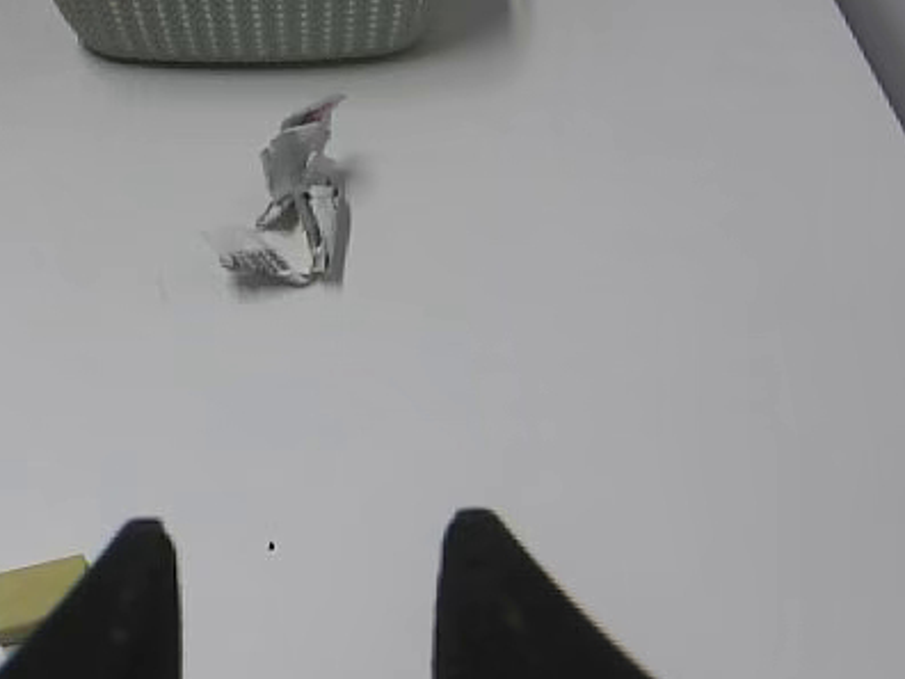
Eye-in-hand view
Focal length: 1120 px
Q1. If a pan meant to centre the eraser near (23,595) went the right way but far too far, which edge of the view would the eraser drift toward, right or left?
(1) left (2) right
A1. 2

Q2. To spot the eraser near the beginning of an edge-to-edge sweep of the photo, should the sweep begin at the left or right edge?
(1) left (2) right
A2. 1

